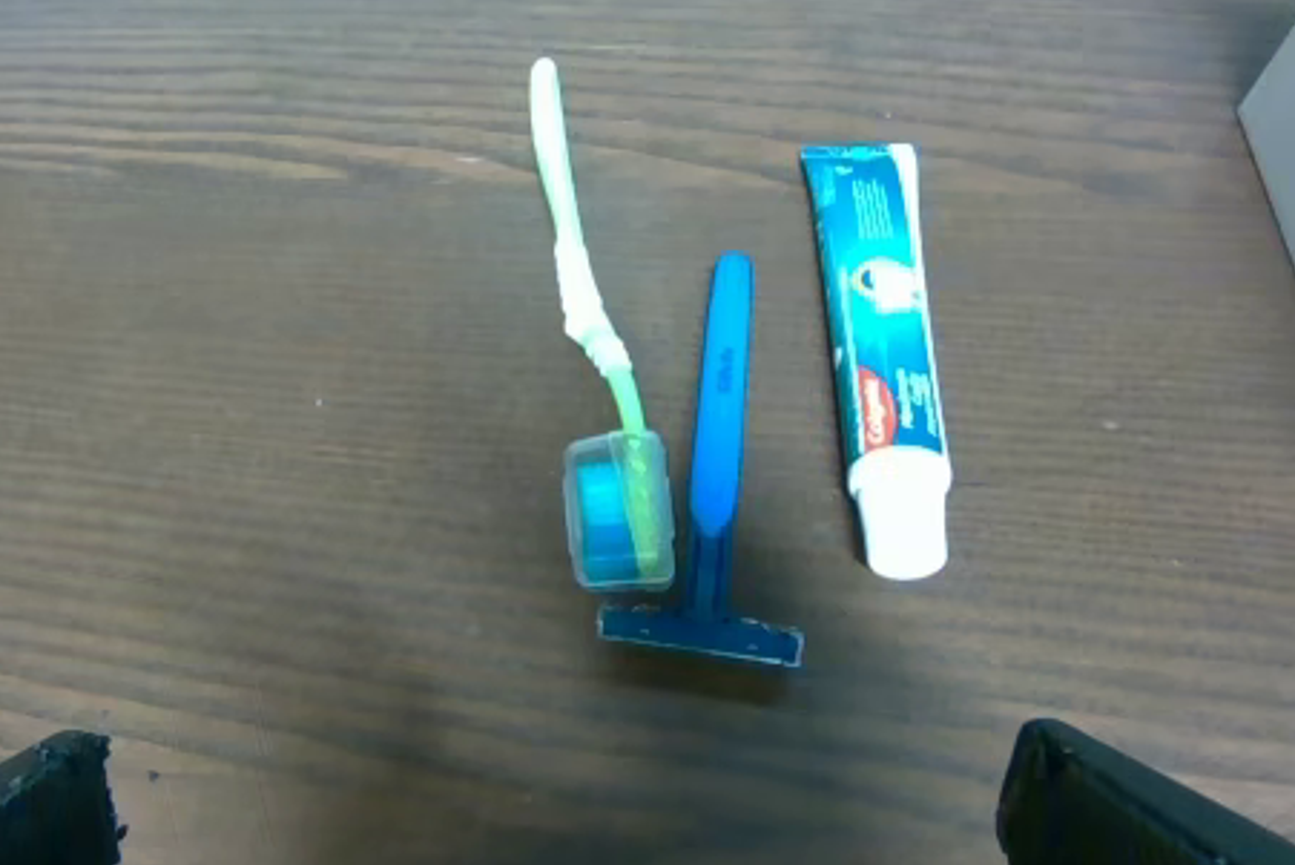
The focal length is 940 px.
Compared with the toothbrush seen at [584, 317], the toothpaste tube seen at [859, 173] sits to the right in the photo.
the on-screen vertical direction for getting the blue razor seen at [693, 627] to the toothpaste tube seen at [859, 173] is up
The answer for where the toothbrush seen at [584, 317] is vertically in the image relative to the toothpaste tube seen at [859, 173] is down.
